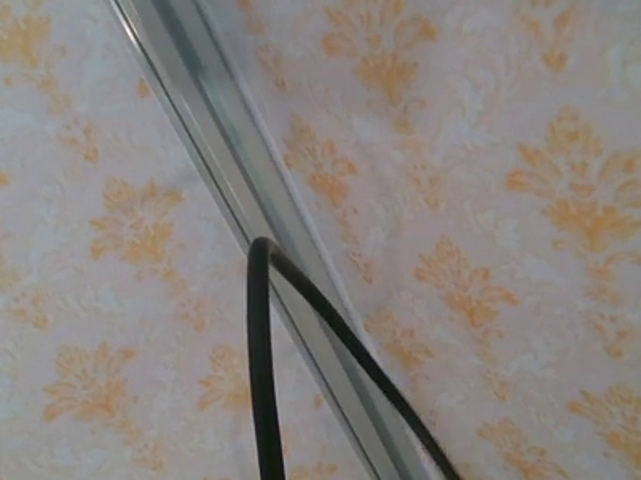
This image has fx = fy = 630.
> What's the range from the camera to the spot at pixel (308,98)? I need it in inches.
11.5 in
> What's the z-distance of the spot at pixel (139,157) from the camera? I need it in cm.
33.7 cm
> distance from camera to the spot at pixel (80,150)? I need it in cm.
31.8 cm
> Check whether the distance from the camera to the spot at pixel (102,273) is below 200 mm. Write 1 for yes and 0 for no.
0
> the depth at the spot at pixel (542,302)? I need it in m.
0.258 m
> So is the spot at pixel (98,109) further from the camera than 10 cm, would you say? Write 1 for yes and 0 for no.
1
